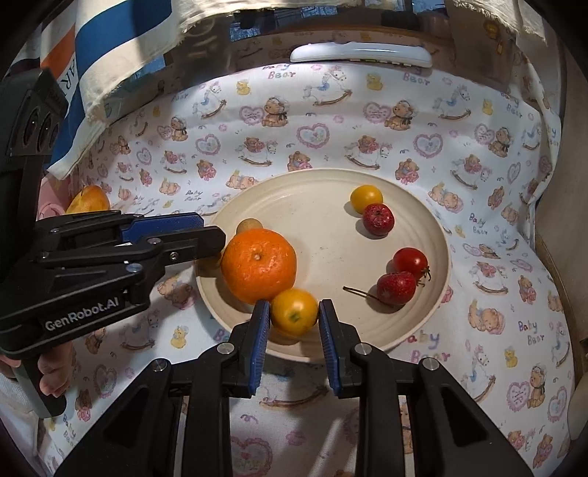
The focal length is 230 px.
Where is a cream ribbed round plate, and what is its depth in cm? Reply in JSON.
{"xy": [423, 220], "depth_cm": 17.2}
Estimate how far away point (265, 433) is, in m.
0.096
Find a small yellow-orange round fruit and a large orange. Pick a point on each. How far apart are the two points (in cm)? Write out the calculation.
Small yellow-orange round fruit: pixel (294, 312), depth ≈ 11.1 cm
Large orange: pixel (259, 264), depth ≈ 13.1 cm
Gap across the image ≈ 3.1 cm
Depth gap = 13.1 - 11.1 = 2.0 cm
Distance = sqrt(gap across the image^2 + depth gap^2) = sqrt(3.1^2 + 2.0^2) = 3.7 cm
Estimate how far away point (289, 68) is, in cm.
17.1
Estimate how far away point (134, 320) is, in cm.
15.5
